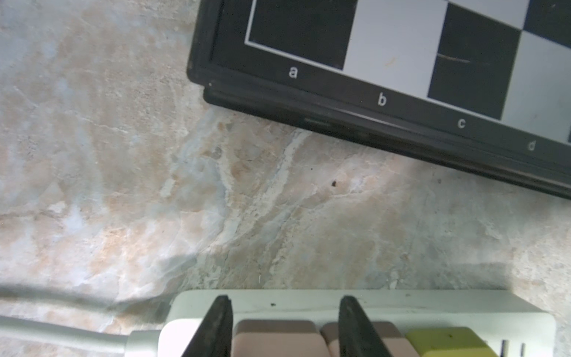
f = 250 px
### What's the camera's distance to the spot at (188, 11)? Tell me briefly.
The estimated depth of the spot at (188, 11) from the camera is 12.0 cm.

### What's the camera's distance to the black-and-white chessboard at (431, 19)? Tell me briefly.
The estimated depth of the black-and-white chessboard at (431, 19) from the camera is 10.0 cm.

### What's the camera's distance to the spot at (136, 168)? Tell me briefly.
The estimated depth of the spot at (136, 168) from the camera is 12.5 cm.

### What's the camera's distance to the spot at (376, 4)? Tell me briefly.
The estimated depth of the spot at (376, 4) from the camera is 9.5 cm.

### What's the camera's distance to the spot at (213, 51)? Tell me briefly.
The estimated depth of the spot at (213, 51) from the camera is 8.8 cm.

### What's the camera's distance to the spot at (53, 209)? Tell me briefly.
The estimated depth of the spot at (53, 209) from the camera is 12.2 cm.

